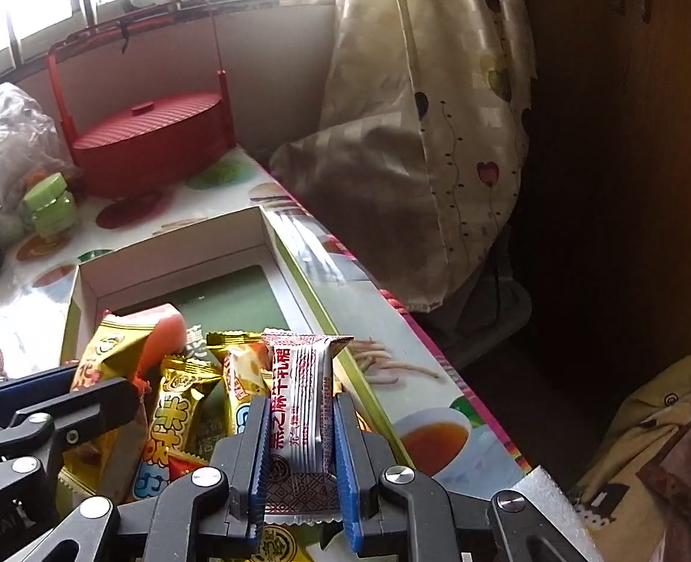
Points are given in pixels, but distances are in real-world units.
Query: Measure the straight-line distance from the spot at (485,437) to the spot at (535,443).
Result: Just about 27.5 inches.
Query: What is the depth value of the spot at (394,115)?
Result: Depth: 22.0 inches.
Query: What's the camera's distance to the spot at (535,443)?
Result: Looks like 27.2 inches.
Query: Tell me how far into the scene the spot at (148,103) sits, measured from the camera.
Result: I'd say 16.0 inches.
Query: what depth is the spot at (236,41) at
Result: The depth is 20.7 inches.
Query: Camera distance of the spot at (485,437)?
Result: Looks like 6.6 inches.
Query: Please give distance of the spot at (485,430) from the spot at (148,103).
Result: I get 20.6 inches.
